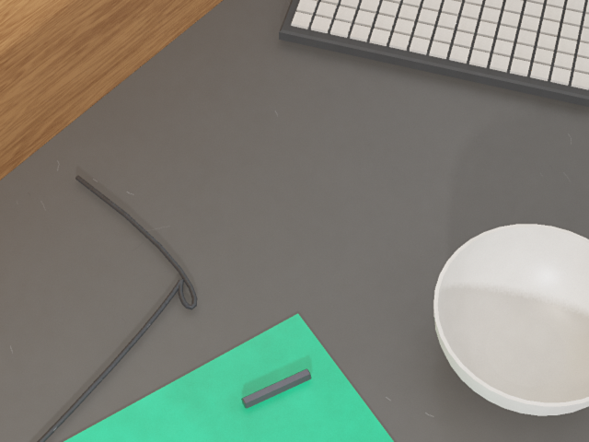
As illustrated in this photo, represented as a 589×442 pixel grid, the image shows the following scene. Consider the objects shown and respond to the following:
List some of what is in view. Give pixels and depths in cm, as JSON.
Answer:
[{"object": "bowl", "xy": [519, 318], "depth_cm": 105.5}]

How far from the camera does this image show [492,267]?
105.1 cm

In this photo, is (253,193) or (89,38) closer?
(253,193)

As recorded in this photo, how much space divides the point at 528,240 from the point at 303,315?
0.192 metres

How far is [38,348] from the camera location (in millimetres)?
1034

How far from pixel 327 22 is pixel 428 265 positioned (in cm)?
27.4

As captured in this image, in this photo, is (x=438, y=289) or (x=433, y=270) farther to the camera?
(x=433, y=270)

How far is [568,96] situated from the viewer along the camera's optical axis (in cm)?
118.5

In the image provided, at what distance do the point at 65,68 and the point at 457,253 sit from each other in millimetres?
608

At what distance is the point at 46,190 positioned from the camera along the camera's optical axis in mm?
1123

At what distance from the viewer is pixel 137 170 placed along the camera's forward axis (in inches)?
44.78

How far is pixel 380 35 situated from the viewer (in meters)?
1.213

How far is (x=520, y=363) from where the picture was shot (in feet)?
3.384

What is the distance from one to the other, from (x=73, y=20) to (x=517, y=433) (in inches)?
27.26

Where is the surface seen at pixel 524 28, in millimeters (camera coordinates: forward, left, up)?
(1223, -217, 182)

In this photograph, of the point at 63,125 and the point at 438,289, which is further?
the point at 63,125

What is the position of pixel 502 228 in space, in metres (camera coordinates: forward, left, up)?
(1.031, -0.166, -0.006)

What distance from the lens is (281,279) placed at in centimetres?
107.6
